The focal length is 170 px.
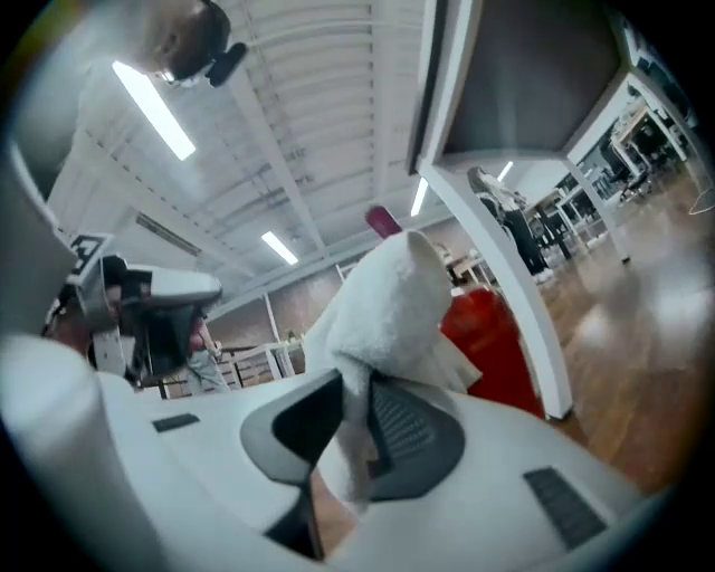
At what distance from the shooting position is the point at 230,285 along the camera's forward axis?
4137 millimetres

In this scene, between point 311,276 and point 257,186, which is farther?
point 311,276

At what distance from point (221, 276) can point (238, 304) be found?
3.421 ft

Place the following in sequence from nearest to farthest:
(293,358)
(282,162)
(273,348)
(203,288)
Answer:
(203,288) < (282,162) < (273,348) < (293,358)

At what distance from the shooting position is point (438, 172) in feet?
1.121

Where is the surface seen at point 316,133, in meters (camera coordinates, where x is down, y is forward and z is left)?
(-2.166, 1.904, 0.583)

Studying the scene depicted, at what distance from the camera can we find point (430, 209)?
4.601m

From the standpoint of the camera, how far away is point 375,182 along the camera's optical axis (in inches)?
122.32

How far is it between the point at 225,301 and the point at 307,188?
4075 millimetres

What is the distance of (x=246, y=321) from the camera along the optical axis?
4.218 meters

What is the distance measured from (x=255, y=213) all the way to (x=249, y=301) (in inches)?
106.65

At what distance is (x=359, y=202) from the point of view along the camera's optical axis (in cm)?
367.9

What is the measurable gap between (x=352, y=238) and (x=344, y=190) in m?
1.306

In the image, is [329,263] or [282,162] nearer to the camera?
[282,162]

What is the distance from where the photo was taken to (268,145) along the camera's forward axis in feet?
5.112

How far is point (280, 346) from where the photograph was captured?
260.5 cm

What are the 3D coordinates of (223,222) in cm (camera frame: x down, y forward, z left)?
(-113.1, 251.9, 244.7)
